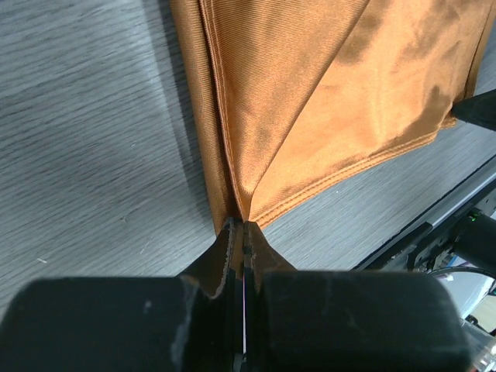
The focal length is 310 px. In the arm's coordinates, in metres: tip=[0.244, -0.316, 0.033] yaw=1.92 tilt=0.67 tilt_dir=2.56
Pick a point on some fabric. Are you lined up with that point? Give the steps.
Fabric: pixel (314, 91)
Going straight down, the gripper lands at: (230, 214)
Gap right in the image ~ 0.054 m
Gap up in the image ~ 0.056 m
Image right, in the arm's axes = (cos(yaw), sin(yaw)) = (cos(1.92), sin(1.92)) = (-0.342, 0.940)
Image up, in the arm's axes = (-sin(yaw), cos(yaw)) = (-0.940, -0.342)
Move = gap right * image right + gap up * image up = 0.054 * (-0.342, 0.940) + 0.056 * (-0.940, -0.342) = (-0.071, 0.032) m
New position = tip + move = (0.244, -0.316) + (-0.071, 0.032) = (0.173, -0.284) m
Length of the move = sqrt((-0.071)**2 + 0.032**2) = 0.078 m
Lined up (within 0.02 m)? 0.078 >= 0.02, so no
